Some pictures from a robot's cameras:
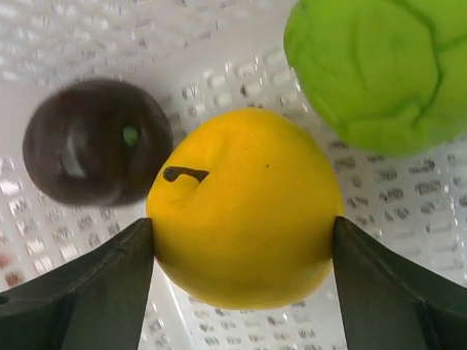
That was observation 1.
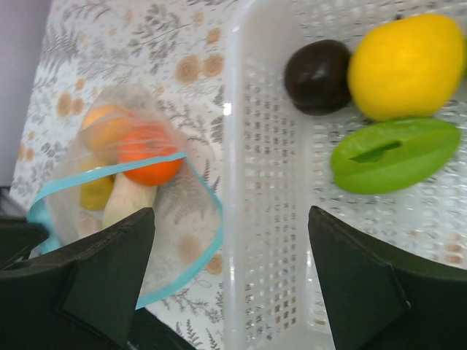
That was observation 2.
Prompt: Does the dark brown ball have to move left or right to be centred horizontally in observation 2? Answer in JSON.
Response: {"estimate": "left"}

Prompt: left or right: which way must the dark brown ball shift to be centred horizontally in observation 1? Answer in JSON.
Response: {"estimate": "right"}

